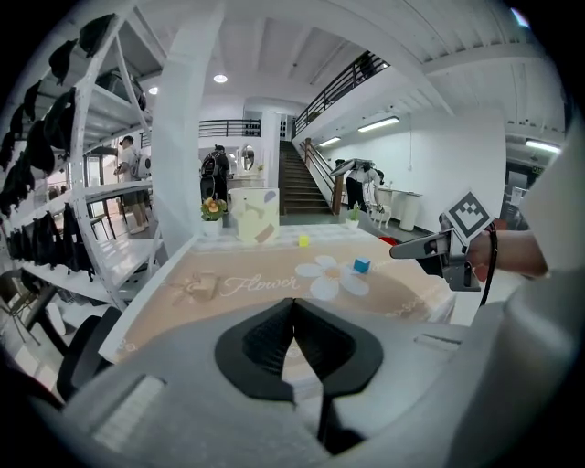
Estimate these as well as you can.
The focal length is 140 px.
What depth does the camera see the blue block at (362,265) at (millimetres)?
333 mm
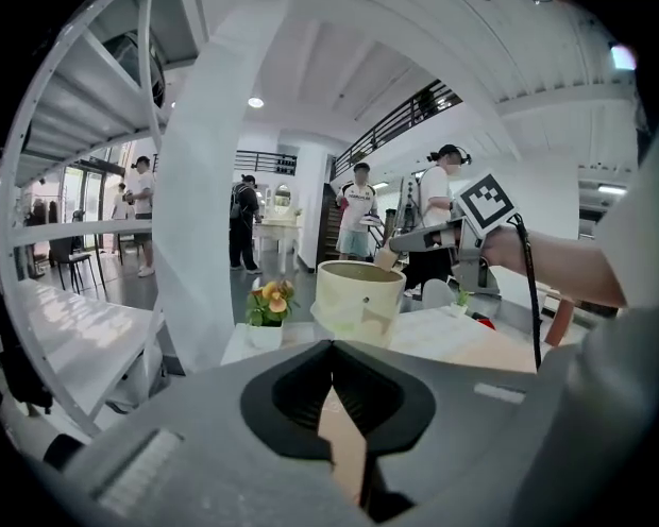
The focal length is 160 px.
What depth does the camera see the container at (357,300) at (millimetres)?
244 mm
